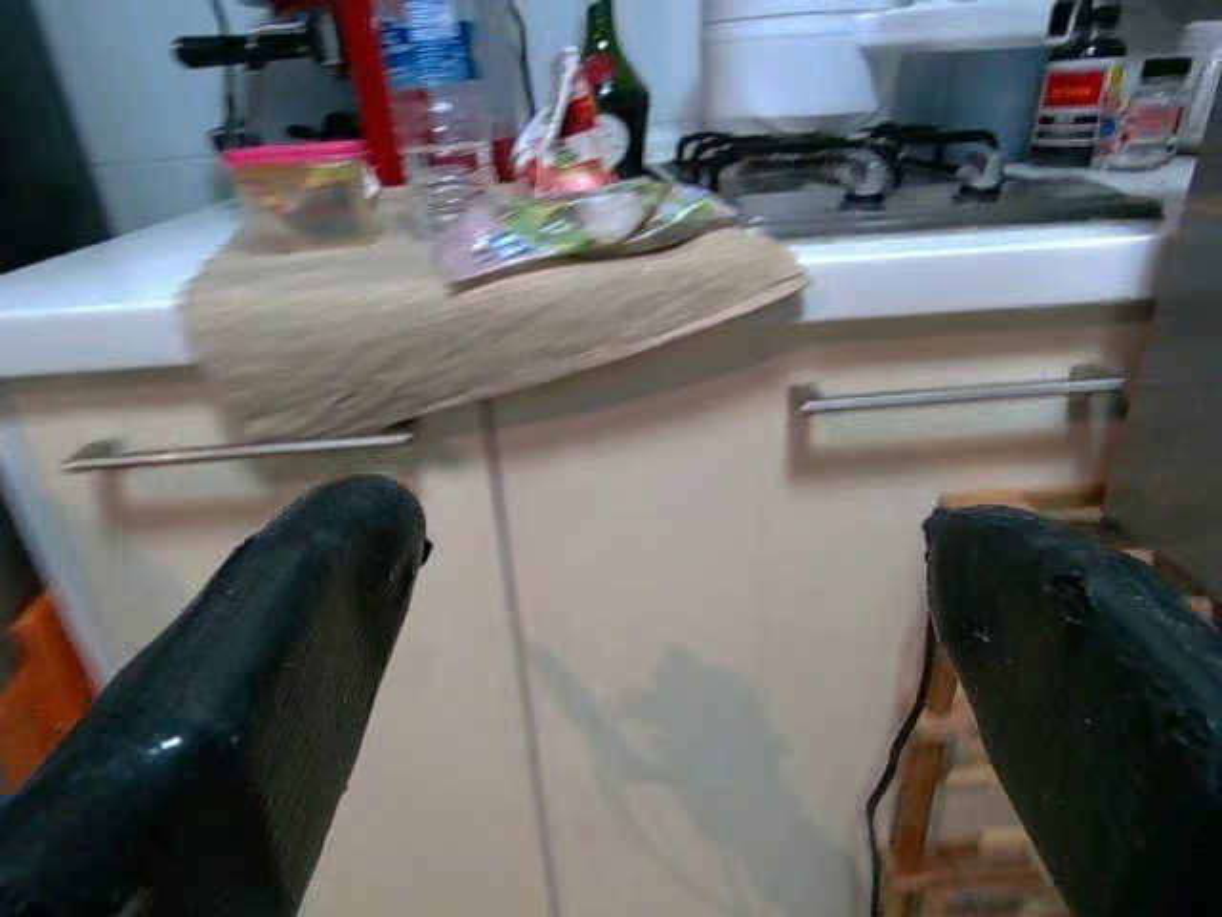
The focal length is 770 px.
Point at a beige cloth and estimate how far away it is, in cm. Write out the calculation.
Location: (340, 342)
Opposite edges: (196, 347), (780, 299)
Span in the image = √((780 − 196)² + (347 − 299)²) = 586 px
Physical span ≈ 32.7 cm
Distance from the camera = focal length × physical span ÷ span in the image = 770 × 32.7 ÷ 586 = 43.0 cm
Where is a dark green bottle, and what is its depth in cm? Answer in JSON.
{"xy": [621, 94], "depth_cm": 76.6}
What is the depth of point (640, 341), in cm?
42.5
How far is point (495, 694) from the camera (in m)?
0.569
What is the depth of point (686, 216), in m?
0.444
